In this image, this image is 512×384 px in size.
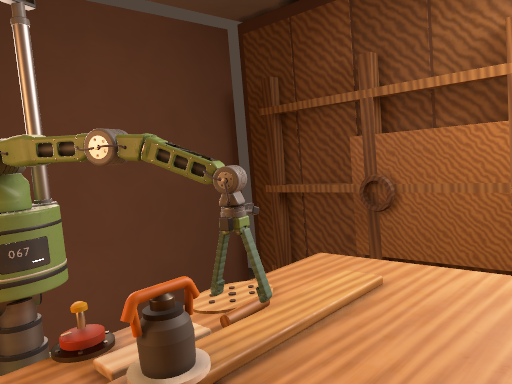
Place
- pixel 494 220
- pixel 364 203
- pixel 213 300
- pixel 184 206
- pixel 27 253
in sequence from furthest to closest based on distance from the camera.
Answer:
pixel 184 206, pixel 364 203, pixel 494 220, pixel 213 300, pixel 27 253

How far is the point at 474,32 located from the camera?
2515mm

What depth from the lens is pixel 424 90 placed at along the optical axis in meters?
2.75

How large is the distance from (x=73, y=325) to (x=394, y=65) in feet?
9.21

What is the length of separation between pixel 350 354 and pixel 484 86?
2.11m

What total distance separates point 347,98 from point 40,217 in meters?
2.25

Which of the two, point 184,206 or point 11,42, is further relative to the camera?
point 184,206

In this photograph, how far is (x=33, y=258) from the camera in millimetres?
1318

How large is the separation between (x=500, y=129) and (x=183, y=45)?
2.47m

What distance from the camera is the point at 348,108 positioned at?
3.15 m

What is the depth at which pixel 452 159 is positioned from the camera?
2.57 m

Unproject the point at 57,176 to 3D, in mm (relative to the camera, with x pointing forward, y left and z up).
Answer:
(2839, 1322, 103)

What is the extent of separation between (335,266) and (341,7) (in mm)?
2103

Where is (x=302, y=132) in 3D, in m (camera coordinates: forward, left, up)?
(3.466, -0.378, 0.484)

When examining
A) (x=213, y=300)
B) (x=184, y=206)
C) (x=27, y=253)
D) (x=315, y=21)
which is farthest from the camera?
(x=184, y=206)

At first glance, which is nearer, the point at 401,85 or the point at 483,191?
the point at 483,191

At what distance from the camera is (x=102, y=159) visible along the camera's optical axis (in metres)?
1.20

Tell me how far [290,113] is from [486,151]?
1.56 meters

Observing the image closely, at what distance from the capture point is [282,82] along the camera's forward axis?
3.54m

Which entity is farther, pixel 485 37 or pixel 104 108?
pixel 104 108

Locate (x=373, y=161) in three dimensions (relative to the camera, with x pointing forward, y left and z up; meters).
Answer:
(2.928, -0.807, 0.209)

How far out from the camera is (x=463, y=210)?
2.56m

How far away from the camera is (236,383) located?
0.95 meters
